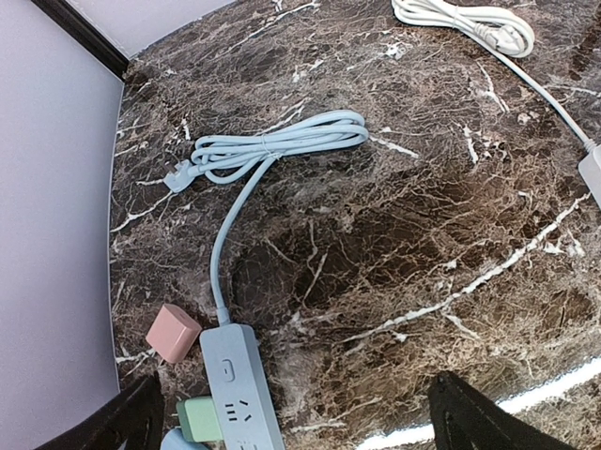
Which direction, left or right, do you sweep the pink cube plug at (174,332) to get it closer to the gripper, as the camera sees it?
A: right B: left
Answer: A
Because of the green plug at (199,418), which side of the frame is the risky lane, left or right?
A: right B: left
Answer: B
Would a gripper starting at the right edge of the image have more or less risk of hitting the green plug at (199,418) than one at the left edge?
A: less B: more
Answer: A
